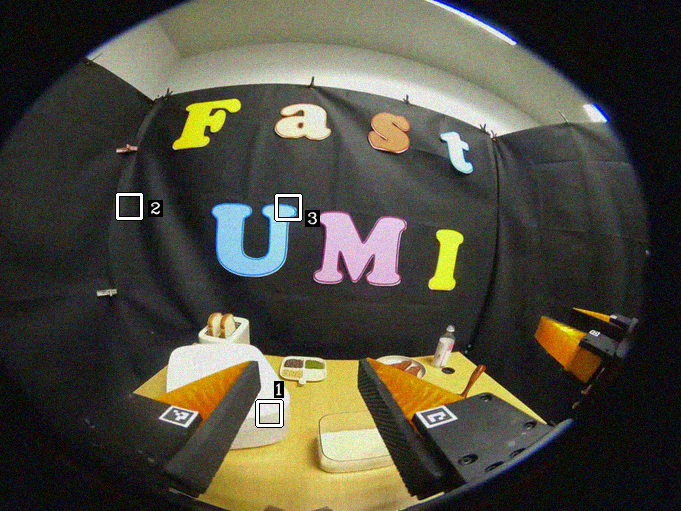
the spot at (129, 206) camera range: 0.634 m
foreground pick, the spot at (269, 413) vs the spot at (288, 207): the spot at (269, 413)
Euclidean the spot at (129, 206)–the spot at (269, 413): 1.023 m
